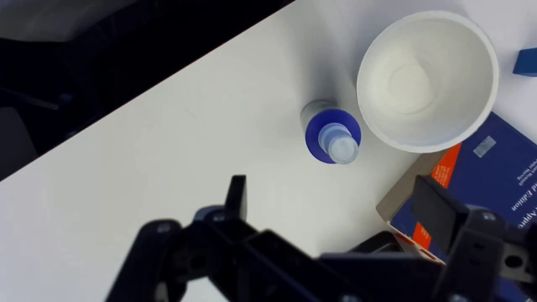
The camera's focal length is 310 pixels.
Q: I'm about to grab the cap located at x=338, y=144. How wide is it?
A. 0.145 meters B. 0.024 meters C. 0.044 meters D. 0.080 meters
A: B.
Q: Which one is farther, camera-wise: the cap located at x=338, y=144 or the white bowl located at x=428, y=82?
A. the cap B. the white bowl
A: B.
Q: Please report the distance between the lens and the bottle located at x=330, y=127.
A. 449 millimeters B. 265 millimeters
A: B.
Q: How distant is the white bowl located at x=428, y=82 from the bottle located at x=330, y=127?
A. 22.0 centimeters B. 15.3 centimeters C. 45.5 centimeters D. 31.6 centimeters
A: A.
